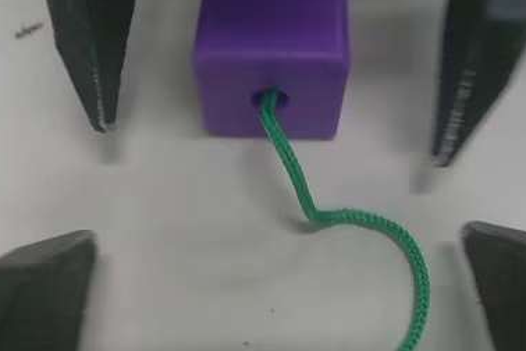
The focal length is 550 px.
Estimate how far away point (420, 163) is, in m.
0.12
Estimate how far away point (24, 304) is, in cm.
6.9
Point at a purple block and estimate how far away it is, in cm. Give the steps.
Pixel: (273, 28)
Endpoints: (195, 43), (348, 43)
Size in pixels = 348 − 195 = 153 px
True size ≈ 2.8 cm
Depth = focal length × true size / size in pixels = 550 × 2.8 / 153 = 10.1 cm
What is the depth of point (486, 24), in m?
0.09
